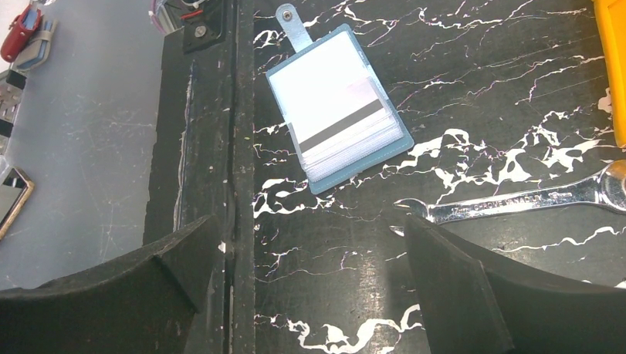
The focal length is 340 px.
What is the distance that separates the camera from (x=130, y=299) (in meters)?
0.078

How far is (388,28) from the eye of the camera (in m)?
0.352

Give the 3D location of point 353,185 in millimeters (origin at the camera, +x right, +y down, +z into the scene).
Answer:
(37, 8, 312)

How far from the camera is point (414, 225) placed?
0.135m

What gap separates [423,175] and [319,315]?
15.0 cm

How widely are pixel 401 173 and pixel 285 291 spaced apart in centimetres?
15.1

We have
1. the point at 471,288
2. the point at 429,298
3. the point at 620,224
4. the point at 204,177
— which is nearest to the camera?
the point at 471,288

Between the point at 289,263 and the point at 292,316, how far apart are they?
47mm

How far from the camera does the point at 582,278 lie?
0.222 meters

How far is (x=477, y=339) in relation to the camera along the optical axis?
83mm

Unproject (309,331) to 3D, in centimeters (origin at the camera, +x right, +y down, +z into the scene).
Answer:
(-0.3, 13.3, 28.6)

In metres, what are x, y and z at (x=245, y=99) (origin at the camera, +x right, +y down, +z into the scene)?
(-0.084, -0.096, 0.414)

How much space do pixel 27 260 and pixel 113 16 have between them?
0.434 m

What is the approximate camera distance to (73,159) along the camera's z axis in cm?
51.5

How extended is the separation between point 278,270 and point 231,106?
215mm

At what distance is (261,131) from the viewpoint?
378mm

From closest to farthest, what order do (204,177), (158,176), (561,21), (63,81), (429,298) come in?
(429,298)
(561,21)
(204,177)
(158,176)
(63,81)

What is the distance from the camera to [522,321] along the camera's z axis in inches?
2.57

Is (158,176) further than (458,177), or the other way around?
(158,176)

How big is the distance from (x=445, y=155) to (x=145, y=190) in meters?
0.356

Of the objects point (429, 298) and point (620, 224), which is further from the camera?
point (620, 224)

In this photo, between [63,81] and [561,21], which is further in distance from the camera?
[63,81]

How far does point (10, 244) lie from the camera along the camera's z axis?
51.1 cm
